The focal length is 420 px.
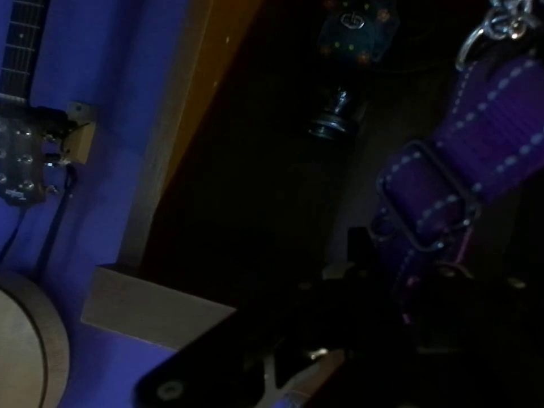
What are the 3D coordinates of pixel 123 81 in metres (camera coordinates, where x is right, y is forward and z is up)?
(-0.251, 0.734, 0.210)

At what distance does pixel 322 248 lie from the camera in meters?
0.586

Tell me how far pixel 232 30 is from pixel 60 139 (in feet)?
1.578

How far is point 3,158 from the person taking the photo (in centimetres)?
62.2

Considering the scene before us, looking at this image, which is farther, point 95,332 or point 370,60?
point 95,332

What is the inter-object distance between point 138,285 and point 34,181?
47.3 centimetres

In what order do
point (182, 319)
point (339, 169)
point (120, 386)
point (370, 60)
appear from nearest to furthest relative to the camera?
point (182, 319) < point (370, 60) < point (339, 169) < point (120, 386)

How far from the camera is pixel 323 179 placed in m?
0.589

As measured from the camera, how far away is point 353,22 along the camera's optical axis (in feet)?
1.598

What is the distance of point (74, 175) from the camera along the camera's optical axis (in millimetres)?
727

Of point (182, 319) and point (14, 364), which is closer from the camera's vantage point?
point (182, 319)

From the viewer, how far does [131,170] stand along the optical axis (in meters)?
0.725

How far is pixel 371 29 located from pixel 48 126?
1.572ft

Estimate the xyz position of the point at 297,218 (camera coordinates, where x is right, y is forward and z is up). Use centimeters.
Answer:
(3.7, 58.9, -2.1)

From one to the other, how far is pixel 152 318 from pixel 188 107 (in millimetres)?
130

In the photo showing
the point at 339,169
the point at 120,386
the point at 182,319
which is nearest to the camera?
the point at 182,319

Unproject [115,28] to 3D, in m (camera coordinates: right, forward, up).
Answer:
(-0.266, 0.737, 0.301)

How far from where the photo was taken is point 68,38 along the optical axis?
2.449ft

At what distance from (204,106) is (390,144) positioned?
1.175 feet

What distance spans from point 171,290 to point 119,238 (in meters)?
0.513

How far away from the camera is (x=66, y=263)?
2.369 feet

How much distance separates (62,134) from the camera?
0.677m

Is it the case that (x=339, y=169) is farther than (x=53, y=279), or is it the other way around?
(x=53, y=279)
